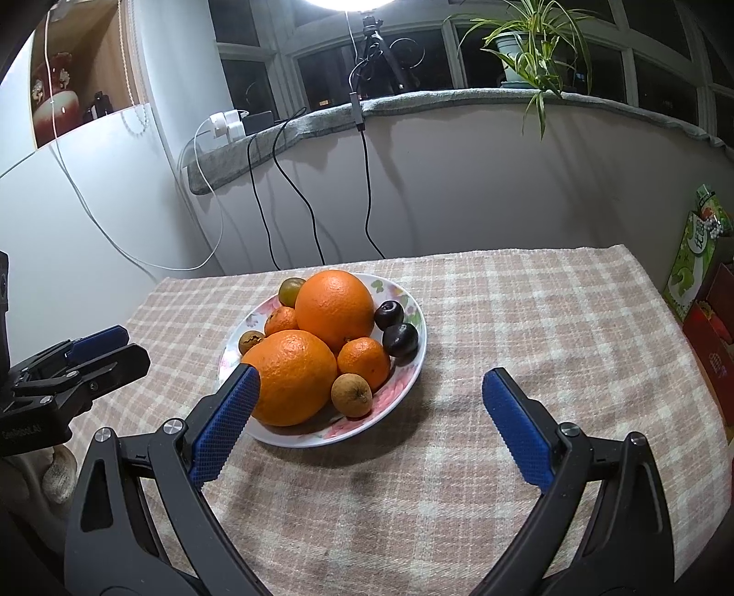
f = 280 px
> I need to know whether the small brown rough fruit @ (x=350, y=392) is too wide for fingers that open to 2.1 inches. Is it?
No
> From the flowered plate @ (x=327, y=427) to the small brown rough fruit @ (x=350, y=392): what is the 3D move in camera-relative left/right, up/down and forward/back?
0.6 inches right, then 1.1 inches up, then 0.2 inches back
